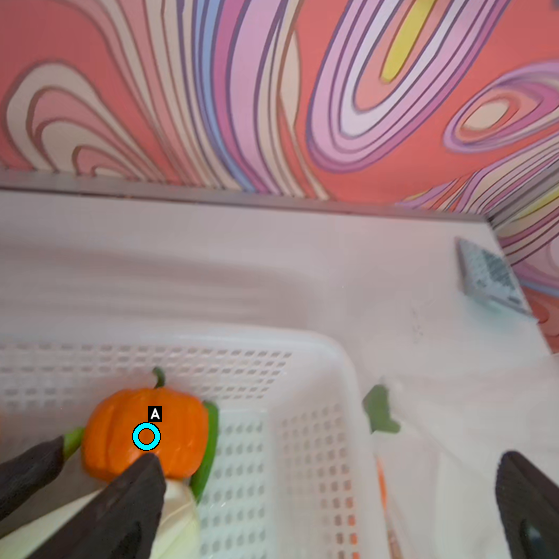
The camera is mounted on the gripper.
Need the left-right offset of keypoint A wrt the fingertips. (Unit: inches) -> With respect to the gripper tips, the lateral displacement of keypoint A is 4.5 in left.
